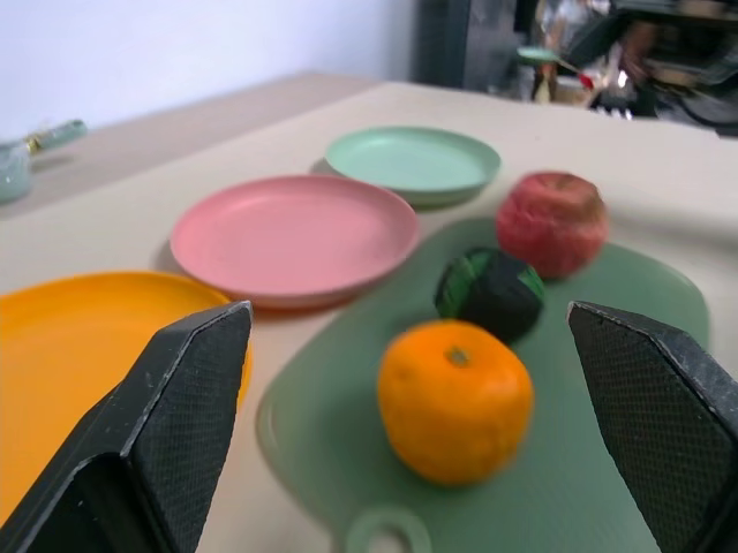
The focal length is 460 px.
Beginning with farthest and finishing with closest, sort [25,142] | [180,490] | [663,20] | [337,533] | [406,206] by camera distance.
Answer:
[25,142] > [406,206] > [663,20] > [337,533] > [180,490]

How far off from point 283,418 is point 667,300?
0.273m

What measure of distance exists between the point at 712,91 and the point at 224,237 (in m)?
0.341

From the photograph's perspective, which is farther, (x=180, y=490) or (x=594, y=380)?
(x=594, y=380)

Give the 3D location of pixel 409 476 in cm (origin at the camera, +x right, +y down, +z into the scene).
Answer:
(1.8, 8.9, 20.3)

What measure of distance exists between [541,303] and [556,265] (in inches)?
3.07

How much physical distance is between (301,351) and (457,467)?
118mm

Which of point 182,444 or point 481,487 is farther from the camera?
point 481,487

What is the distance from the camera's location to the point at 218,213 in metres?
0.387

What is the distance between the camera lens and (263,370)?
0.256 meters

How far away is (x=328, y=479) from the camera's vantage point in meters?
0.201

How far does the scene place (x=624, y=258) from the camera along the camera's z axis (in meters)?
0.360

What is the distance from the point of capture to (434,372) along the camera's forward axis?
0.603 ft

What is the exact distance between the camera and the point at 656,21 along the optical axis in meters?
0.270

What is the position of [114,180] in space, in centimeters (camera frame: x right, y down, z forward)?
(-26.9, -10.3, 47.4)

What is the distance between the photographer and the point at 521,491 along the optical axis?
0.650 feet

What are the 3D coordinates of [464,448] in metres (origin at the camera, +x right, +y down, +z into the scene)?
(0.037, 0.067, 0.178)

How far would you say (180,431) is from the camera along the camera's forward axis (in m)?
0.066

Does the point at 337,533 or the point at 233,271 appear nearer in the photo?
the point at 337,533

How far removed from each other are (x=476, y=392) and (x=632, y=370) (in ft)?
0.342

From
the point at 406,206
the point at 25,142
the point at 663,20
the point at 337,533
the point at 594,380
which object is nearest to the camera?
the point at 594,380

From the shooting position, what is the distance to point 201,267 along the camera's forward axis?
325 mm

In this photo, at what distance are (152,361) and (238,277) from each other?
261mm
